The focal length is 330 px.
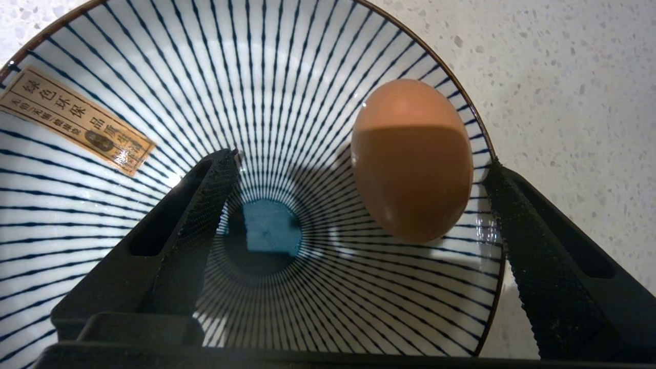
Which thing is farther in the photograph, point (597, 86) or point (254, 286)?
point (597, 86)

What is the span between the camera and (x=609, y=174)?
18.1 cm

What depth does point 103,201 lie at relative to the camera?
0.386 feet

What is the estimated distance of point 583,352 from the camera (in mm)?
71

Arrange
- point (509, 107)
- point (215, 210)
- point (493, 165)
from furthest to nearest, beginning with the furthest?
point (509, 107) > point (493, 165) > point (215, 210)

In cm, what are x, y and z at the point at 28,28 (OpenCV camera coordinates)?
(-11.0, -5.6, 12.0)

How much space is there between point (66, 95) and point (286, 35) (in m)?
0.075

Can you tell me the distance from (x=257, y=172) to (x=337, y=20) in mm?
64

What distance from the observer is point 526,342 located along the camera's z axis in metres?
0.170

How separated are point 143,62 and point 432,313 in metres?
0.145

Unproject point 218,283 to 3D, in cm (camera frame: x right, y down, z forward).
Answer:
(-4.4, 3.9, 12.9)

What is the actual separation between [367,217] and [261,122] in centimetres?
5.9

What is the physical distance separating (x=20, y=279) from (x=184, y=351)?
92 mm

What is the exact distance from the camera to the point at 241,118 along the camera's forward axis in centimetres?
12.9

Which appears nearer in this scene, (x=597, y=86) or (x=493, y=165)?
(x=493, y=165)

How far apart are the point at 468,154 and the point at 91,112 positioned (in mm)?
130

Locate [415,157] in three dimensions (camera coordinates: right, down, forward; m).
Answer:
(0.028, -0.008, 0.108)

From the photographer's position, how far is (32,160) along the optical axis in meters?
0.106

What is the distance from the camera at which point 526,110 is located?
169 mm

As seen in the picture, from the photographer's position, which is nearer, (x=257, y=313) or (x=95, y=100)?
(x=95, y=100)

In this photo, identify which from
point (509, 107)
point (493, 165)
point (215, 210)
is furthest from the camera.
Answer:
point (509, 107)

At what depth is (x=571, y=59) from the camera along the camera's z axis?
174 millimetres

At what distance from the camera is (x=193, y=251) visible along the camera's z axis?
8.9 centimetres
